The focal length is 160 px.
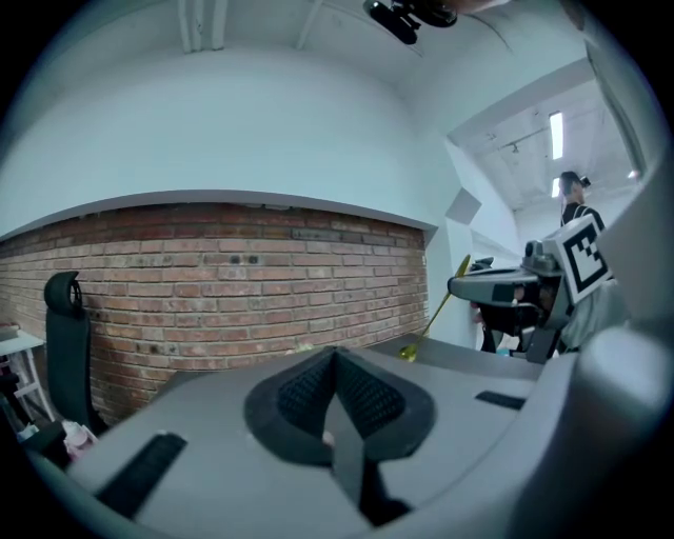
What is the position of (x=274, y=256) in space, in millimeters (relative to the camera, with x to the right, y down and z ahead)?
(-256, -53, 630)

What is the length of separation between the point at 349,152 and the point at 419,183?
0.525 metres

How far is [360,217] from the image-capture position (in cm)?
83.2

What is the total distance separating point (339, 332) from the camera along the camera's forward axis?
71.5cm

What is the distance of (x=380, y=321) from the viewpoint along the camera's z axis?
2.691ft

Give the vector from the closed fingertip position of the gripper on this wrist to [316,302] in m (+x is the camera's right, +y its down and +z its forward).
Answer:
(-0.096, 0.095, 0.575)

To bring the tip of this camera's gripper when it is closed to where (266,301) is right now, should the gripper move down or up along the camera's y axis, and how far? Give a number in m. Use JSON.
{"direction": "down", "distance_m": 0.077}

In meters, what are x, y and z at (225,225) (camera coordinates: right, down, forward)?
(-0.446, -0.175, 0.556)

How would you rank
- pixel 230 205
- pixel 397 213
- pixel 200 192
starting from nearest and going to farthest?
pixel 200 192
pixel 230 205
pixel 397 213

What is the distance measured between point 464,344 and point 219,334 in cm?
141.0

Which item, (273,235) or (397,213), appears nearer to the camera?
(273,235)

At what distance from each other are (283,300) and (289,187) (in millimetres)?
443

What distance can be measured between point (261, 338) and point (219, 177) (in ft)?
2.052

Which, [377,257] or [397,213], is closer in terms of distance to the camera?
[397,213]

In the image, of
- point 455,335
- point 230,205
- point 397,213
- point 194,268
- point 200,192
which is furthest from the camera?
point 455,335

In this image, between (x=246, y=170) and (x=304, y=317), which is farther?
(x=304, y=317)

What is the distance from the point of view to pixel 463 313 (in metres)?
0.867

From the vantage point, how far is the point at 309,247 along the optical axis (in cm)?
69.6

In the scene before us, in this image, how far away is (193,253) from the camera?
49.4cm

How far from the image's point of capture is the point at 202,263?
508mm

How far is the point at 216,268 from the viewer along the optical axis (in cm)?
53.0

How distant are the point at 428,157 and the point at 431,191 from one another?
0.867ft

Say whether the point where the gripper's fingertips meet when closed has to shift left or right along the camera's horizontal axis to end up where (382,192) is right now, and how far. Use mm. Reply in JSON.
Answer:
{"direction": "right", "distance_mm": 224}

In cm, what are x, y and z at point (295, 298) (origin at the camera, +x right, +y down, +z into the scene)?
(-17.2, 12.4, 64.9)

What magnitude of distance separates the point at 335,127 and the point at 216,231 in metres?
0.756

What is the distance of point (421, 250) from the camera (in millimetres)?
1029

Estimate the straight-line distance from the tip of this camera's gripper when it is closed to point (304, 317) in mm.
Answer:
586
